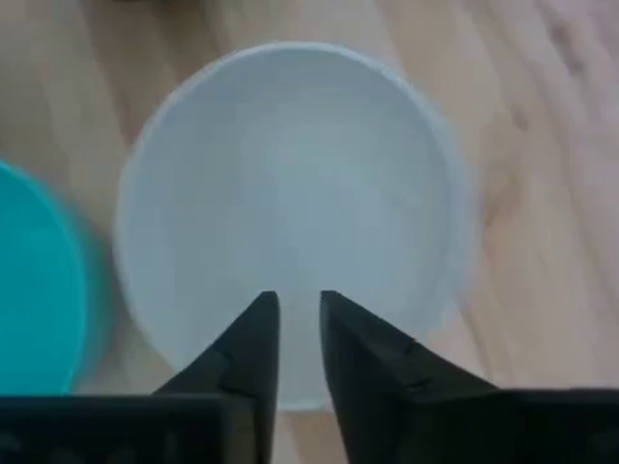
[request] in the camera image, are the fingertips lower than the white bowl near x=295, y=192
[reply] yes
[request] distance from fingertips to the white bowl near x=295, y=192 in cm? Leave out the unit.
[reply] 13.5
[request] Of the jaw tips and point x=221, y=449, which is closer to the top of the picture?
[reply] the jaw tips
